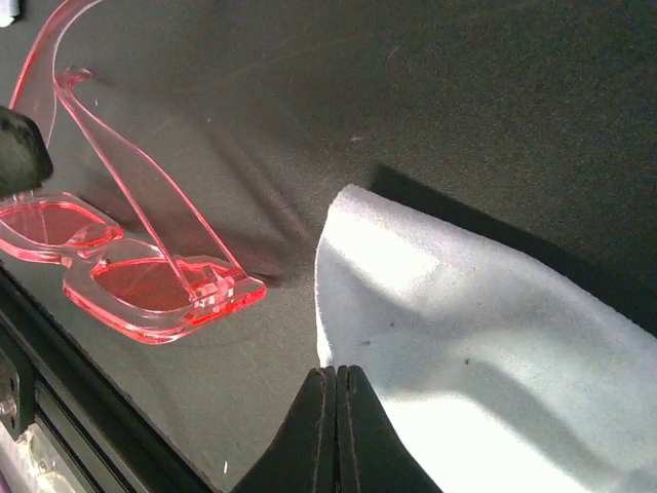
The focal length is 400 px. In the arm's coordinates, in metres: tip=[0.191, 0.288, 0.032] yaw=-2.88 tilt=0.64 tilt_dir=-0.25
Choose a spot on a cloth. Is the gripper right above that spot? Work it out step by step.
Cloth: pixel (514, 384)
Going straight down, the gripper lands at: (379, 354)
Error right in the picture ~ 0.035 m
Error up in the picture ~ 0.001 m
Picture right, in the arm's axes = (cos(yaw), sin(yaw)) = (cos(-2.88), sin(-2.88)) = (-0.966, -0.259)
Picture up, in the arm's axes = (-sin(yaw), cos(yaw)) = (0.259, -0.966)
Move = error right * picture right + error up * picture up = 0.035 * (-0.966, -0.259) + 0.001 * (0.259, -0.966) = (-0.034, -0.010) m
Target = tip + move = (0.191, 0.288) + (-0.034, -0.010) = (0.157, 0.278) m
Distance to move = sqrt((-0.034)**2 + (-0.010)**2) = 0.035 m
Lined up (within 0.02 m)? 0.035 >= 0.02, so no
